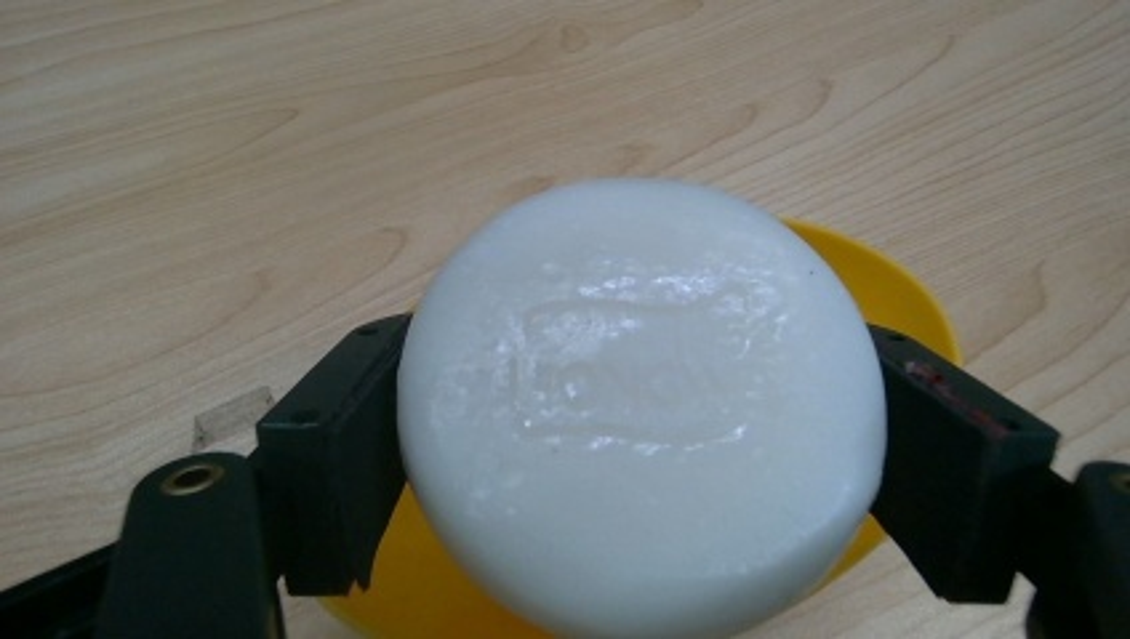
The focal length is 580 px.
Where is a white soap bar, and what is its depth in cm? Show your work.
Location: (646, 419)
Endpoints: (401, 408), (883, 408)
Apparent span = 883 − 401 = 482 px
Real span ≈ 6.2 cm
Distance from the camera = focal length × real span ÷ apparent span = 580 × 6.2 ÷ 482 = 7.5 cm
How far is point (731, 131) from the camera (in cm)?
20.6
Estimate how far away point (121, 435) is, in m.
0.15
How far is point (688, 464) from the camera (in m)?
0.07
